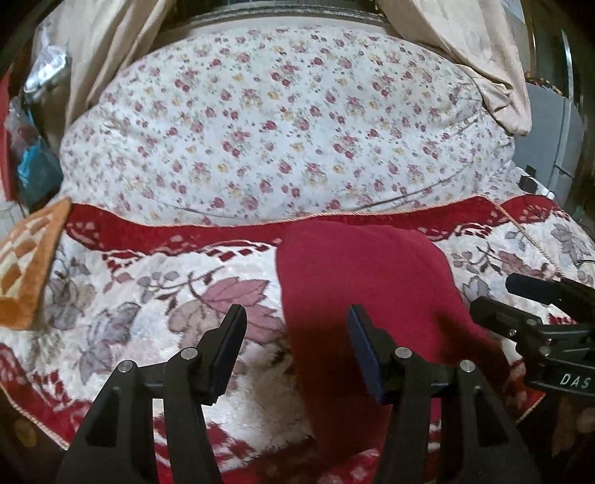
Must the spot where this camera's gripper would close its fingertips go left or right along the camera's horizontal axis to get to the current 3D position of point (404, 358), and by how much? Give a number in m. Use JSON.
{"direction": "right", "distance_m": 0.039}

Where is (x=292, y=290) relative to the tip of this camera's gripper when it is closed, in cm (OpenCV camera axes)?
(-0.6, 0.8, 10.3)

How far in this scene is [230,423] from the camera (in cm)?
16.1

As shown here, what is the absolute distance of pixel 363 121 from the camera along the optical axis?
1.620 feet

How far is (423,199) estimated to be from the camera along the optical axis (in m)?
0.512

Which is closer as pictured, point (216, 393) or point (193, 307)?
point (216, 393)

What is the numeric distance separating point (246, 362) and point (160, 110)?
0.609 meters

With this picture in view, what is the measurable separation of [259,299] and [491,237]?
0.521m

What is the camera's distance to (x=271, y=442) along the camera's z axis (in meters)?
0.149

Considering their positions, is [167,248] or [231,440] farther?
[167,248]

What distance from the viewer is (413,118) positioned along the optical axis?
500mm

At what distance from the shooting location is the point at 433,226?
47.1 centimetres

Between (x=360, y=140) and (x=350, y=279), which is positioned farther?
(x=360, y=140)

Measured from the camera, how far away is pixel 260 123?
459 mm

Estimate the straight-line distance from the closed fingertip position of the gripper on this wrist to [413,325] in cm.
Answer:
10.6

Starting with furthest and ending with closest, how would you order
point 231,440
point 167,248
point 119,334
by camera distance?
point 167,248 > point 119,334 > point 231,440

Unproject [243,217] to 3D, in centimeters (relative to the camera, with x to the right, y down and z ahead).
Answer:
(-12.0, -7.2, 49.7)

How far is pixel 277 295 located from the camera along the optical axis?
0.954 feet

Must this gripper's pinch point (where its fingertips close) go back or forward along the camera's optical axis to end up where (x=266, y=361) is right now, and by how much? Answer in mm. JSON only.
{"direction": "forward", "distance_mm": 83}

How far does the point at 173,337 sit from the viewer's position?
228 millimetres

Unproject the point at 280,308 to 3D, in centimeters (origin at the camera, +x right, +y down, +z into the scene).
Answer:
(-2.1, 7.1, 27.2)

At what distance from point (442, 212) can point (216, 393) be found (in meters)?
0.611

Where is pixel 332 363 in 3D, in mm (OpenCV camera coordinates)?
(28, 90, 164)

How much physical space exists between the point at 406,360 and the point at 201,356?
2.91 inches

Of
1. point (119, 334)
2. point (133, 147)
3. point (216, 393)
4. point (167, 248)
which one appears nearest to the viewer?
point (216, 393)

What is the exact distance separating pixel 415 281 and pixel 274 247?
0.254m

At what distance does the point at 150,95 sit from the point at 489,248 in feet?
2.927
